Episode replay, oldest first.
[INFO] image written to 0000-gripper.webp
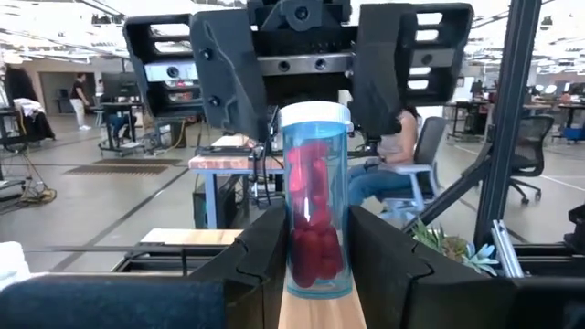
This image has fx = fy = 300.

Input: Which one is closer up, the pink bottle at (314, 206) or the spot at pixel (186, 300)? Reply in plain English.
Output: The spot at pixel (186, 300) is closer.
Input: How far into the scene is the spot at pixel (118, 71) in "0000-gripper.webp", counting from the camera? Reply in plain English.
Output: About 4.93 metres from the camera.
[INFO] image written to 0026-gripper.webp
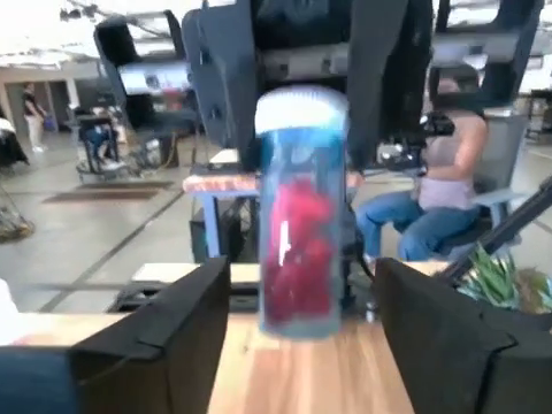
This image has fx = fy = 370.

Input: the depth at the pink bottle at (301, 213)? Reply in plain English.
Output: Around 0.10 metres.
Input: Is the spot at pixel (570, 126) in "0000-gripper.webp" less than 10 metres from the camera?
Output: yes
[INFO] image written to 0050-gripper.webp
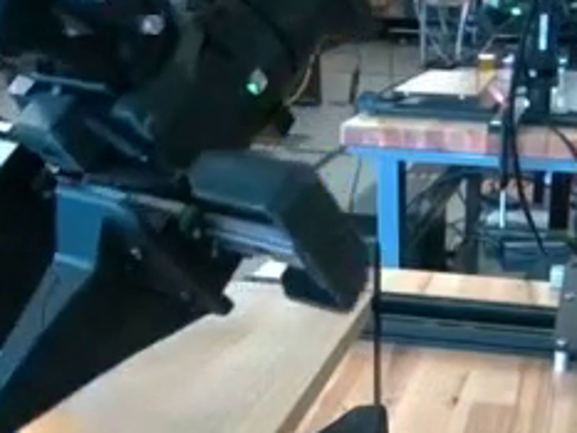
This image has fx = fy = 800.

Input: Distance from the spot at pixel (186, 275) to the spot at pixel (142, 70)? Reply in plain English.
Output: I get 0.07 metres.
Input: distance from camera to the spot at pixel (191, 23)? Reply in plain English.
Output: About 0.26 metres from the camera.
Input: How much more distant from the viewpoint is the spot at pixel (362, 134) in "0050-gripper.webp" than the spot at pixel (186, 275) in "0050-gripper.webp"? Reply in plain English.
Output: 1.53 metres.
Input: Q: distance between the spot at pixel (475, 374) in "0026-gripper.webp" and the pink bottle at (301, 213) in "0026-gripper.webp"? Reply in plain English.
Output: ~0.06 metres
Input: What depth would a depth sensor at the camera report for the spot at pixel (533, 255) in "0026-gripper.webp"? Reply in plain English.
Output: It's roughly 2.65 metres from the lens.
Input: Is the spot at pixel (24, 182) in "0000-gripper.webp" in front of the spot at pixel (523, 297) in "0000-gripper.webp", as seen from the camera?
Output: no
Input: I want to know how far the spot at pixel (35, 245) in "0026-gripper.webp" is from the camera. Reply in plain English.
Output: Close to 3.23 metres.
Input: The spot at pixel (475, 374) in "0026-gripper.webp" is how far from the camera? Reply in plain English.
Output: Maybe 0.06 metres.
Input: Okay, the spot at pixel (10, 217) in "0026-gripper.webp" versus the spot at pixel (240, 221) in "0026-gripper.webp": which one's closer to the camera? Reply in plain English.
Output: It's the spot at pixel (240, 221) in "0026-gripper.webp".
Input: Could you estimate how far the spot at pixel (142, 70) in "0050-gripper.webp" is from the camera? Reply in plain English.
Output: It's roughly 0.26 metres from the lens.
